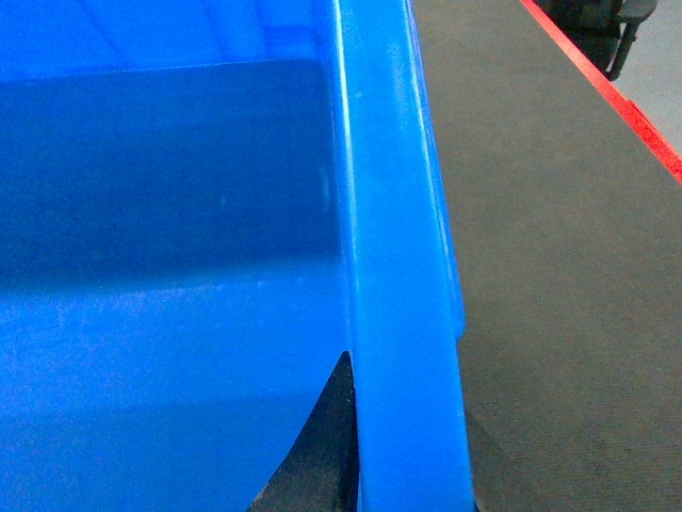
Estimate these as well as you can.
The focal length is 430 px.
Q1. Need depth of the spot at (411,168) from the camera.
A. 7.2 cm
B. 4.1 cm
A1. A

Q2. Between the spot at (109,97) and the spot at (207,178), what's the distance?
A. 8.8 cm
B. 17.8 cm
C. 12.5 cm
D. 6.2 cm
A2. A

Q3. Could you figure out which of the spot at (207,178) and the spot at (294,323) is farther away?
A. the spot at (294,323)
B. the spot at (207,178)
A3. B

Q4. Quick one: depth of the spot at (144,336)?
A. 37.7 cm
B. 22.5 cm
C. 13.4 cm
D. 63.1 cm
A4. B

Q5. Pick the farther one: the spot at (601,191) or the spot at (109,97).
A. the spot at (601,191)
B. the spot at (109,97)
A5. A

